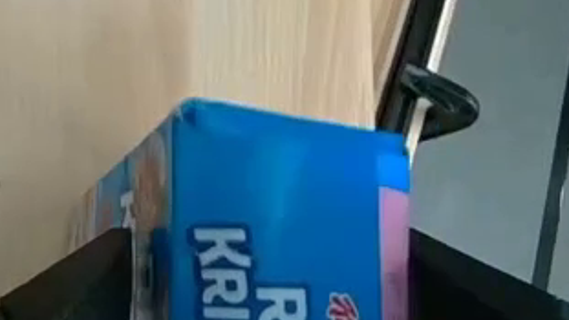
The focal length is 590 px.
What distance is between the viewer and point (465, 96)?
47.9cm

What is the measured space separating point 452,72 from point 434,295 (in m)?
1.85

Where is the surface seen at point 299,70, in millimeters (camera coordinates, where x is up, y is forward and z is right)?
(37, 249, 5)

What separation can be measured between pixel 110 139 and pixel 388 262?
0.437ft

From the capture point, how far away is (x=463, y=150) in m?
1.82

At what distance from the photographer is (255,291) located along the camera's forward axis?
0.08m

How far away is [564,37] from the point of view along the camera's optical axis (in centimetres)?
221.4

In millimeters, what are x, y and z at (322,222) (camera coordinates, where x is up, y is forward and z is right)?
(-9, 88, 5)

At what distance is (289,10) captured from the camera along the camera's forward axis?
9.93 inches

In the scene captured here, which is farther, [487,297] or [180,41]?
[180,41]

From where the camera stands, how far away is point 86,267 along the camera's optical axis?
0.08 metres

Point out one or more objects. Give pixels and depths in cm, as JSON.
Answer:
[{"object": "blue carton", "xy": [289, 275], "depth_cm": 8.5}]

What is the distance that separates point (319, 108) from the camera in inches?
9.91

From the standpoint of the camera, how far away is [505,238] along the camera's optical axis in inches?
73.05

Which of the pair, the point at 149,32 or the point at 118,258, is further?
the point at 149,32

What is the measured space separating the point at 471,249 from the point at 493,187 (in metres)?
0.22

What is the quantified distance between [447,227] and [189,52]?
1598 millimetres

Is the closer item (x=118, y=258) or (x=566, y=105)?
(x=118, y=258)
